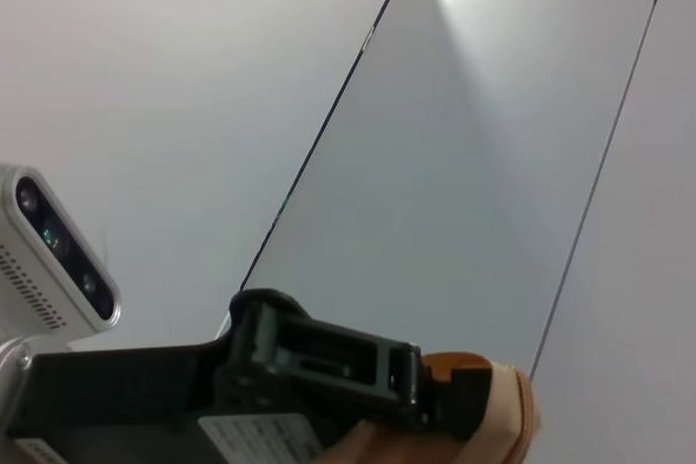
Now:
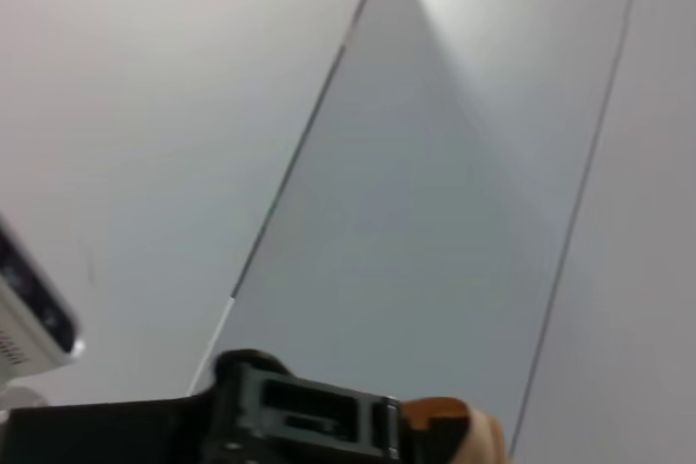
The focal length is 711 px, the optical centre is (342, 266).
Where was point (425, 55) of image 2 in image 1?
[443, 59]
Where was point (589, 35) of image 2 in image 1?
[606, 43]
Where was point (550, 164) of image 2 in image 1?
[564, 168]
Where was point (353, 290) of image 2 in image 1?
[364, 287]
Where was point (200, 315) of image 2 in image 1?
[211, 307]
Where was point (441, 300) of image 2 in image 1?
[451, 299]
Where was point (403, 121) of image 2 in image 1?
[418, 123]
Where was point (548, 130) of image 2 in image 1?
[563, 134]
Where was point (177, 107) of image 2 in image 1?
[196, 102]
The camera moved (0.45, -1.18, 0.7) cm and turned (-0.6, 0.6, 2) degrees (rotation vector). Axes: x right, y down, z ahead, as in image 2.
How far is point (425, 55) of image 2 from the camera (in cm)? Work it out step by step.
Same point in image 1: (443, 59)
Lens distortion: small
Without the rotation = (443, 59) rotated by (0.6, -0.6, -2) degrees = (428, 48)
Parallax in y = 48 − 55 = -7 px, too small to triangulate
Depth by eye ≈ 91.1 cm
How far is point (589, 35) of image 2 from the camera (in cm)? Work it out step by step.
Same point in image 1: (606, 43)
Lens distortion: small
Without the rotation = (606, 43) rotated by (0.6, -0.6, -2) degrees = (590, 27)
Parallax in y = 27 − 35 = -8 px, too small to triangulate
Depth by eye ≈ 75.1 cm
